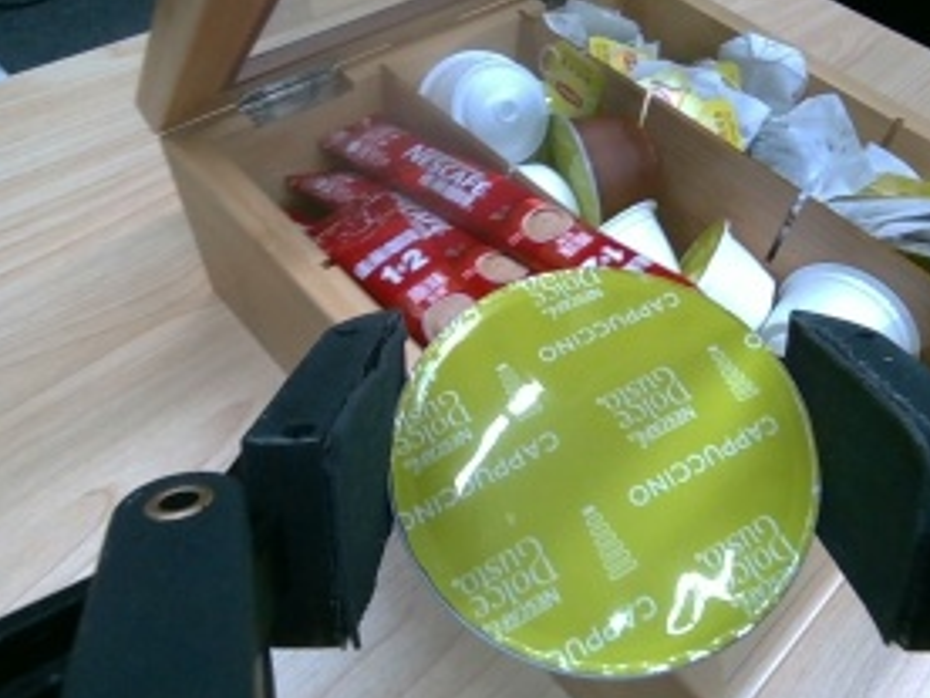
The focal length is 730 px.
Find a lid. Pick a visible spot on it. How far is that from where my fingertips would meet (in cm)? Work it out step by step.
Where the fingertips would meet: at (584, 372), depth ≈ 11.4 cm
Lid: at (604, 483), depth ≈ 7.6 cm
Forward = object depth − fingertip depth = 7.6 − 11.4 = -3.8 cm
Right of the fingertips ≈ -0.1 cm
Down from the fingertips ≈ 0.9 cm
Distance = √(forward² + right² + down²) = √((-3.8)² + (-0.1)² + 0.9²) = 3.9 cm
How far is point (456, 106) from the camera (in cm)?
26.1
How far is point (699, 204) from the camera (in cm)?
27.7
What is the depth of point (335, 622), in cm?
7.4
